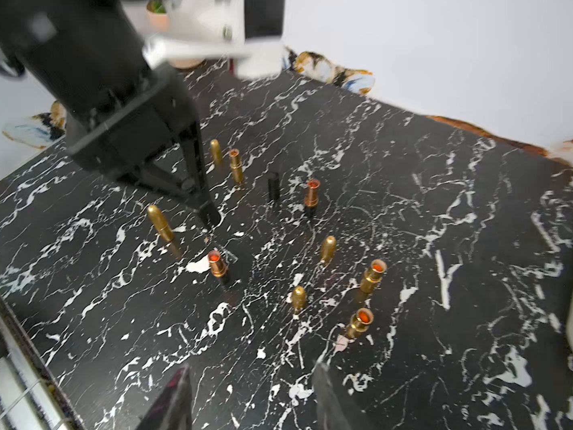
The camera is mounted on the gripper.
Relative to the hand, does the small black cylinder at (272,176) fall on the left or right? right
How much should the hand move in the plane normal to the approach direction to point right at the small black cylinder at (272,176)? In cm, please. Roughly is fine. right: 3, down: 4
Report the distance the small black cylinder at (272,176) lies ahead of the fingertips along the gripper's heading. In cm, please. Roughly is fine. 36
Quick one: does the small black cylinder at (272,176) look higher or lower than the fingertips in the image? higher
